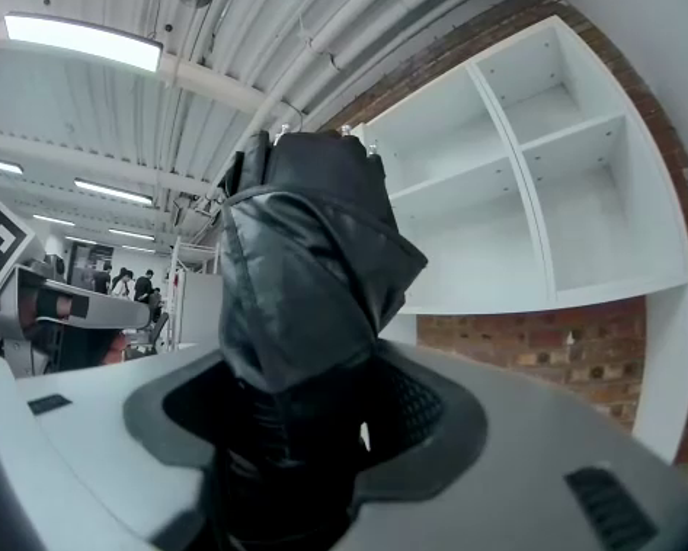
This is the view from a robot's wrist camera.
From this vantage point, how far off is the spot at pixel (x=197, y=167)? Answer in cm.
About 226.0 centimeters.

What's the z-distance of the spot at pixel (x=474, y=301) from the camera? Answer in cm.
About 65.0 centimeters.

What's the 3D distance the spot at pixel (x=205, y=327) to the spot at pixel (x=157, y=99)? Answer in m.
About 2.456 meters.

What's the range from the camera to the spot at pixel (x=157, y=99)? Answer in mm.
About 1074 millimeters.

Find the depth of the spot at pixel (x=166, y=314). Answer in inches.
About 81.3 inches.

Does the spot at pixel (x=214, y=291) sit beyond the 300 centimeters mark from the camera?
No.

